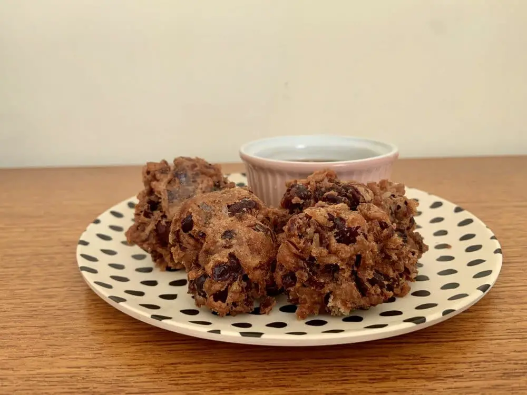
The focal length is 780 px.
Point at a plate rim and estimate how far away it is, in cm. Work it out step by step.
Position in the image: (306, 337)
Edge pixels: (95, 293), (490, 289)
Apparent size = √((490 - 95)² + (293 - 289)²) = 395 px
True size ≈ 17.0 cm
Distance = focal length × true size / apparent size = 780 × 17.0 / 395 = 33.6 cm
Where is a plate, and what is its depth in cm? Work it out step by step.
Position in the image: (178, 312)
Edge pixels: (93, 287), (497, 274)
Apparent size = √((497 - 93)² + (287 - 274)²) = 404 px
True size ≈ 20.3 cm
Distance = focal length × true size / apparent size = 780 × 20.3 / 404 = 39.2 cm
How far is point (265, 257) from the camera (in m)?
0.371
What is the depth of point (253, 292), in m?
0.371
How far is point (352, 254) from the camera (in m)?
0.355
